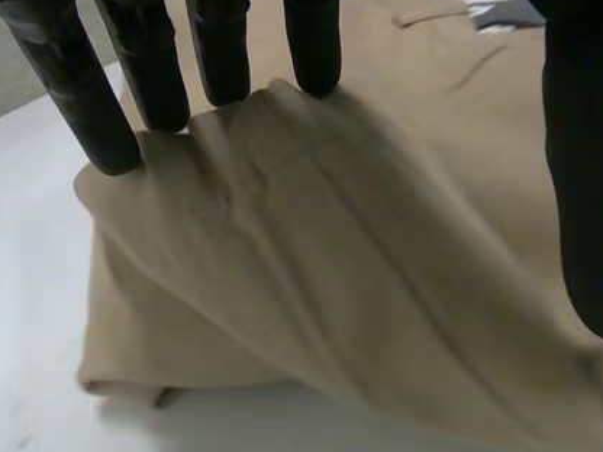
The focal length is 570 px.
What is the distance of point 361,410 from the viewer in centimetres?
19.3

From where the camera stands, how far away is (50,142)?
0.55 m

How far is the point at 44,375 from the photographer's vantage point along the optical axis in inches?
10.24

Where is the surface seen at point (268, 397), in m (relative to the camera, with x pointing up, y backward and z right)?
(-0.065, -0.210, -0.012)

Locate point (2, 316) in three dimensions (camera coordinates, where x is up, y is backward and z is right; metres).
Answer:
(-0.050, -0.313, -0.164)

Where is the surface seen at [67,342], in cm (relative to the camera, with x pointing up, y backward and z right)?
(-5.7, -27.5, -11.3)

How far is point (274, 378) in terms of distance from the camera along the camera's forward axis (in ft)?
0.68

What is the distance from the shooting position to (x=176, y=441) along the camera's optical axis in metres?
0.21

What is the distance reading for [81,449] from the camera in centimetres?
21.6

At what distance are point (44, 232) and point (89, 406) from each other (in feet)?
0.61

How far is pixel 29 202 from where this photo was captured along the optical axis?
1.441 feet

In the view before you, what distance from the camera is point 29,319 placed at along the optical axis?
0.30 m

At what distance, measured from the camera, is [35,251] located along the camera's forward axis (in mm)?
367
